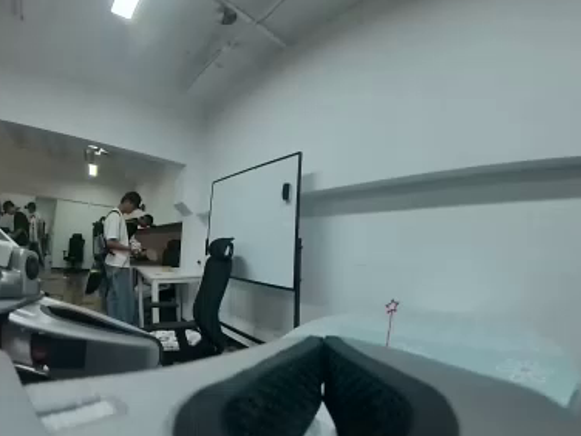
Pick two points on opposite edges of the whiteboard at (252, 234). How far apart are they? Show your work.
Actual size ≈ 86.4 cm
Edge pixels: (251, 280), (256, 167)
Size in pixels = √((256 − 251)² + (280 − 167)²) = 113 px
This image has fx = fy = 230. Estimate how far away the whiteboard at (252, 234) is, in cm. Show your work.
Depth = focal length × actual size ÷ size in pixels = 230 × 86.4 ÷ 113 = 175.9 cm
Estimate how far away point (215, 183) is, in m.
2.180
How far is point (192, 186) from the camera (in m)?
2.841
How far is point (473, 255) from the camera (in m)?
1.087
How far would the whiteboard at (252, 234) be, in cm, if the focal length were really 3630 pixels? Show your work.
Depth = focal length × actual size ÷ size in pixels = 3630 × 86.4 ÷ 113 = 2775.5 cm
